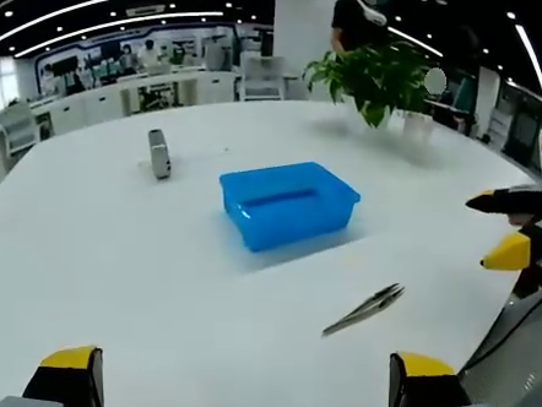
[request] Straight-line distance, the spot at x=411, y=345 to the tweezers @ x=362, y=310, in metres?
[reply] 0.069 m
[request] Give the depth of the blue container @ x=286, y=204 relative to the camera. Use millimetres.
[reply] 403 mm
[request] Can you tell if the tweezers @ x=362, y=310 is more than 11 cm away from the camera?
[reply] yes
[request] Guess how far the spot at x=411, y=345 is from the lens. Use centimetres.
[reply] 21.0 cm
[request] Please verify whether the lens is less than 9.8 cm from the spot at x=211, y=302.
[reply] no
